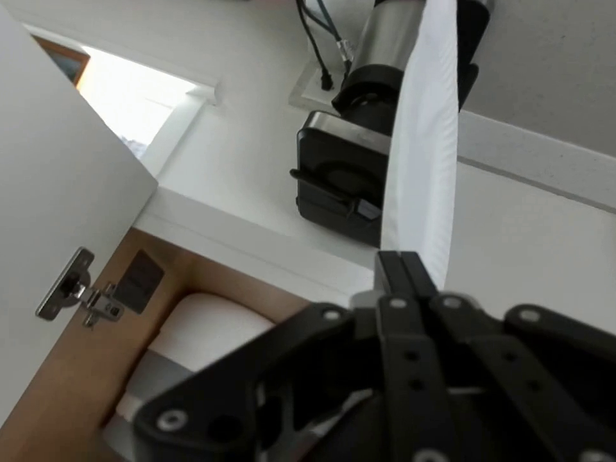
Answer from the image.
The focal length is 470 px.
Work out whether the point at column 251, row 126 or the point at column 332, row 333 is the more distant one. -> point at column 251, row 126
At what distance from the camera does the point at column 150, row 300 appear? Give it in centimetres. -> 56.5
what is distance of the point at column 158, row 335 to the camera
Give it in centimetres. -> 58.1
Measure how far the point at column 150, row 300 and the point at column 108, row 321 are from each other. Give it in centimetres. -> 8.0
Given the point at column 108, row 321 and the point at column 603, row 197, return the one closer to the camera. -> point at column 108, row 321
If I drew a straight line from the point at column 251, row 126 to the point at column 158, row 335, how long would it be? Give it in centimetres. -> 49.2
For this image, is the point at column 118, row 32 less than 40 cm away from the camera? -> No
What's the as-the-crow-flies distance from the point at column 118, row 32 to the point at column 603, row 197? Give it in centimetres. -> 103.7
